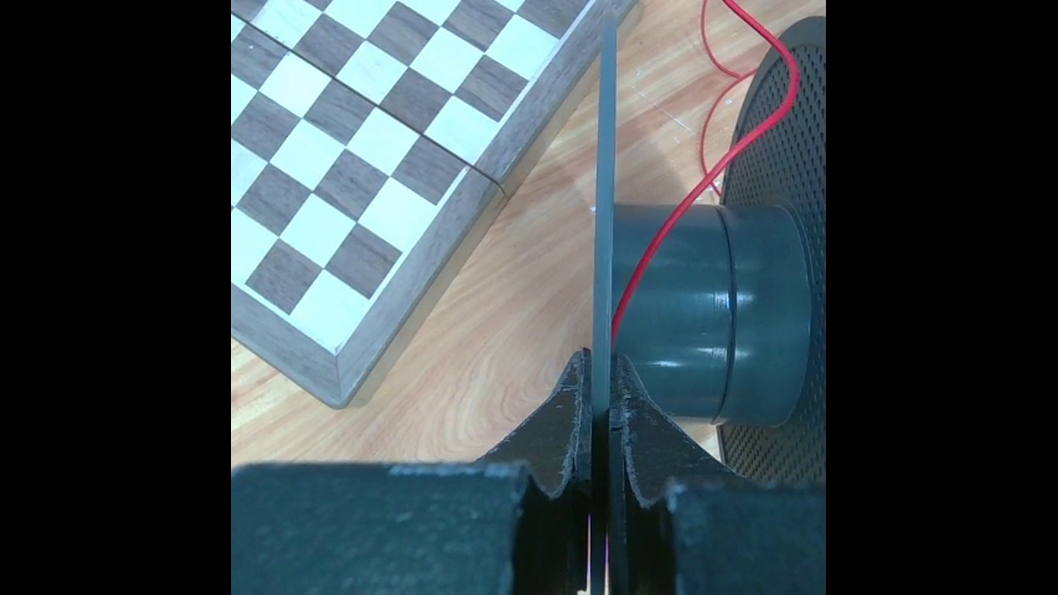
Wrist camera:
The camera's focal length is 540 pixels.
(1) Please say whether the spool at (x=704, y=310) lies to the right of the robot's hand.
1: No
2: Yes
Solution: 2
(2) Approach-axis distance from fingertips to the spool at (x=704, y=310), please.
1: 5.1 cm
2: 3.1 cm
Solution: 2
